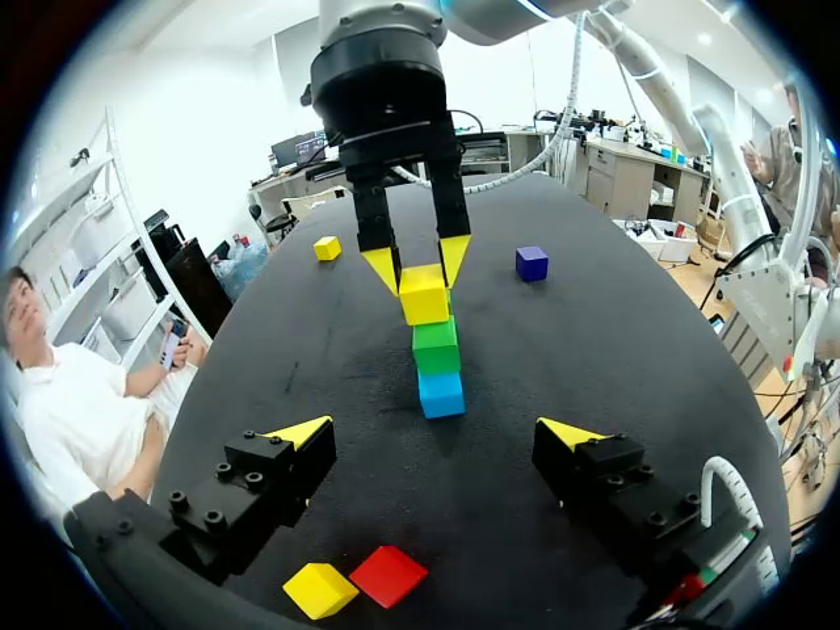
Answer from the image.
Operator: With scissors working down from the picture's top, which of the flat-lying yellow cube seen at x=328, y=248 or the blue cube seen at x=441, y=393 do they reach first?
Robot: the flat-lying yellow cube
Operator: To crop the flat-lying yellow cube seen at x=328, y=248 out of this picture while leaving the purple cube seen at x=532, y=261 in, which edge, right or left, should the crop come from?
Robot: left
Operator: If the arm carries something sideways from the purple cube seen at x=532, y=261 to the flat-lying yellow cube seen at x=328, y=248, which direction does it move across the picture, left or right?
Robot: left
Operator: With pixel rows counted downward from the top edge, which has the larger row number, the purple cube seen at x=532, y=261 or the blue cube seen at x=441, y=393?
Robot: the blue cube
